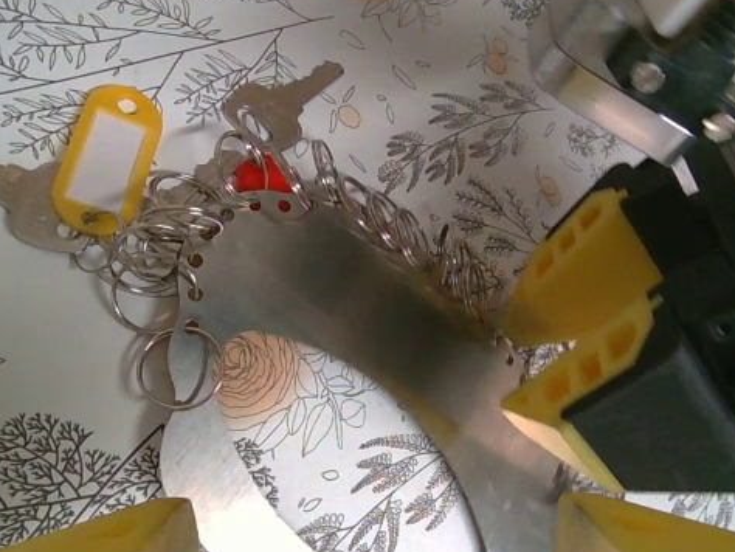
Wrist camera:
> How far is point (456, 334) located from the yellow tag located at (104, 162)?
Roughly 0.129 m.
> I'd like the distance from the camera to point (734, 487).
That's 0.157 m.
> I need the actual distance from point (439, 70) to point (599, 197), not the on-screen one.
It's about 0.094 m.
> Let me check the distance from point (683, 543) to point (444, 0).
Straight line: 0.250 m.
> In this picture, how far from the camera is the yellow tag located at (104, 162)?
Somewhere near 0.173 m.
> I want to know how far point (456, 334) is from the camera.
Estimated at 0.220 m.
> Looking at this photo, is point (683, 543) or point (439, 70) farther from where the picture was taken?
Point (439, 70) sits farther back.
